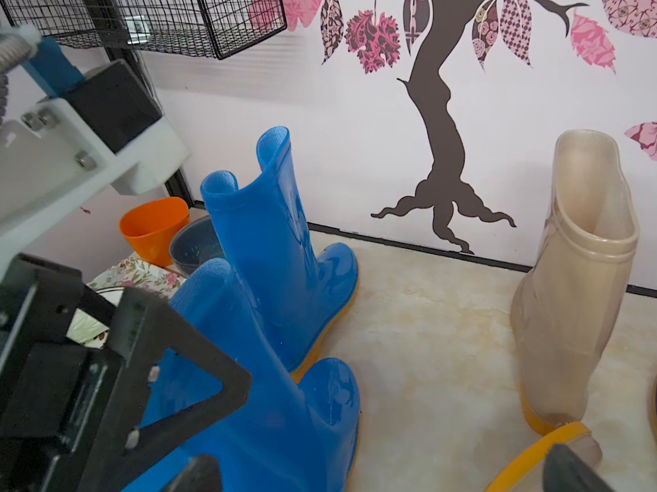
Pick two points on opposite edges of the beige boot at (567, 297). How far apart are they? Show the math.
Real size ≈ 28.6 cm
Edge pixels: (532, 427), (612, 138)
Apparent size = √((612 - 532)² + (427 - 138)²) = 300 px
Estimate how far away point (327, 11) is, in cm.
55.6
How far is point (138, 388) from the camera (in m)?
0.14
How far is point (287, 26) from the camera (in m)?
0.59
